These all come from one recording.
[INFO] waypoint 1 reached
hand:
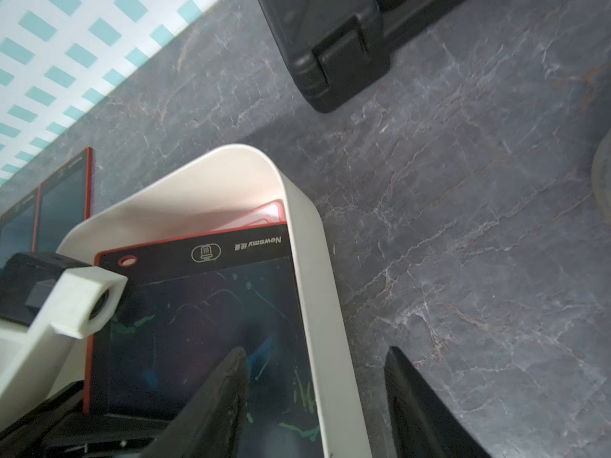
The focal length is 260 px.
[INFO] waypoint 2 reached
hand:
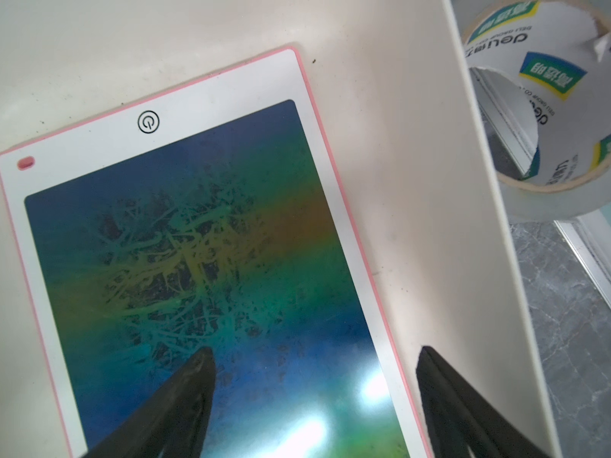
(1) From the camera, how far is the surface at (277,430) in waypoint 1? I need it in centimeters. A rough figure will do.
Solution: Looks like 16 cm.
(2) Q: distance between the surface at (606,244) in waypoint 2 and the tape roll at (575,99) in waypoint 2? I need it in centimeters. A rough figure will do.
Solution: The distance is about 8 cm.
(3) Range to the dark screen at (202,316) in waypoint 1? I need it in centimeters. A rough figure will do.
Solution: Estimated at 17 cm.
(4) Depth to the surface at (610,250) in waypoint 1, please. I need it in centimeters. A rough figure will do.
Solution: Around 13 cm.
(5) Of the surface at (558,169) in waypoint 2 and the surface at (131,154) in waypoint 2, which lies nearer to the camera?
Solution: The nearer one is the surface at (558,169) in waypoint 2.
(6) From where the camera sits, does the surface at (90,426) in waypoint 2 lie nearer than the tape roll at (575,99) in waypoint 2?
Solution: no
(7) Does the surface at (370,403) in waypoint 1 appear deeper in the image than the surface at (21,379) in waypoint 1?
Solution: yes
